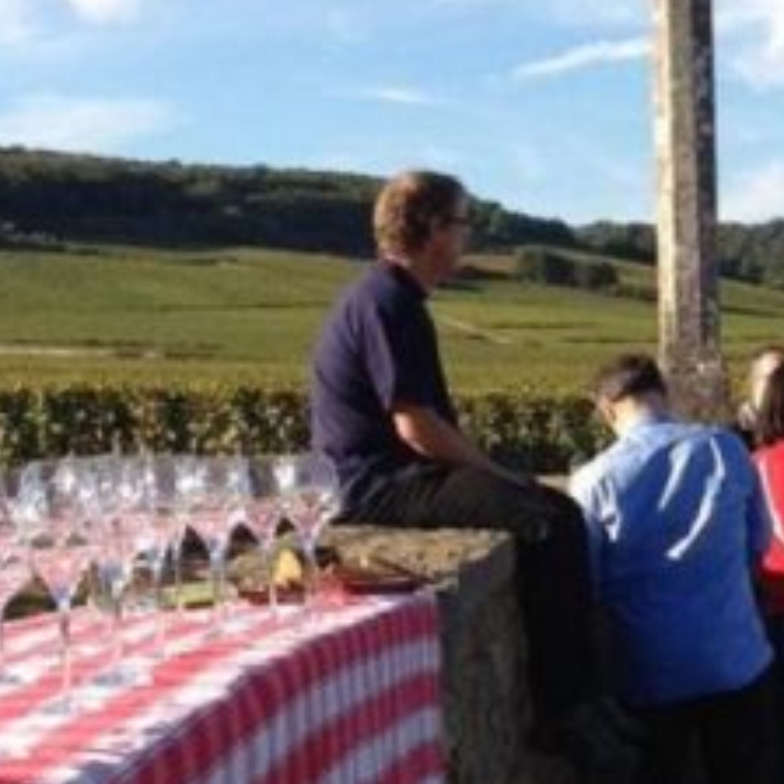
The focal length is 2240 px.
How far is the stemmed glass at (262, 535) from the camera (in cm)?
500.8
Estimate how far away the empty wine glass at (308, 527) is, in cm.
513.7
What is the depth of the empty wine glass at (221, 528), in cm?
481.2
